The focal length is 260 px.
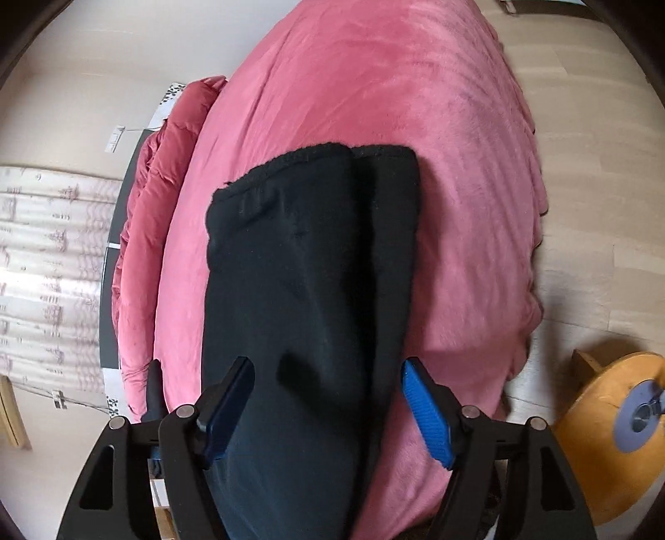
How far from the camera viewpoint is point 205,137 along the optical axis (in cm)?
64.7

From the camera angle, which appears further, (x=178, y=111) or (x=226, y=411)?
(x=178, y=111)

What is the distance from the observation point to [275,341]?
0.127m

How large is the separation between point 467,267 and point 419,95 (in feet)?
0.302

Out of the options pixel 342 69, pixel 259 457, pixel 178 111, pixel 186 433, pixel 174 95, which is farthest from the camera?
pixel 174 95

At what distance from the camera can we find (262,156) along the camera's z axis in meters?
0.216

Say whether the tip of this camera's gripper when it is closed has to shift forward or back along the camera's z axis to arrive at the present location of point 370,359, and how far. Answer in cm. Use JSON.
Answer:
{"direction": "back", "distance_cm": 2.8}

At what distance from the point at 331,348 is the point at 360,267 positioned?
0.035m

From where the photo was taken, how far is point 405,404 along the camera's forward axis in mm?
100

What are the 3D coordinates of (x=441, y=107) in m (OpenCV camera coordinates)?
(0.054, -0.087, 0.090)

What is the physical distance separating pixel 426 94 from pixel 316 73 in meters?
0.146

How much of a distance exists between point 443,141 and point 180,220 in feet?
2.166

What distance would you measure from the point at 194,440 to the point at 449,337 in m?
0.103

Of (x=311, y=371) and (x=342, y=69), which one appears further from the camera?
(x=342, y=69)

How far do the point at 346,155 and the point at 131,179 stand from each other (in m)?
1.959

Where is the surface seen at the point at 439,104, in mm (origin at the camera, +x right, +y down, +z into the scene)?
(54, -89, 91)

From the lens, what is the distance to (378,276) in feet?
0.337

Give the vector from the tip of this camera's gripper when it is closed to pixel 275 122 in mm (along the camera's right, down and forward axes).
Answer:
(-54, -203, 84)

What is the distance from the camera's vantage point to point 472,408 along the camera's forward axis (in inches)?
2.82

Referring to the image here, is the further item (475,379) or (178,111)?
(178,111)

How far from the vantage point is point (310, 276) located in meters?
0.109

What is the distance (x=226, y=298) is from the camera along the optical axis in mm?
161

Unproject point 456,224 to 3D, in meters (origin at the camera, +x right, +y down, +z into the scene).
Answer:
(0.053, -0.027, 0.093)

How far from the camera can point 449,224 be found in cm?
9.4

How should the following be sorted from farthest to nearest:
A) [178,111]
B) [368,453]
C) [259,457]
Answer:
[178,111] → [259,457] → [368,453]

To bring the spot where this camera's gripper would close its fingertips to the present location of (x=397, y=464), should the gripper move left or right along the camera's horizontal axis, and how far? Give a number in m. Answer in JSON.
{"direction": "right", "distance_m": 0.031}

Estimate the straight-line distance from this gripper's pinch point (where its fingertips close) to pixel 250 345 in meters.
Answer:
0.047
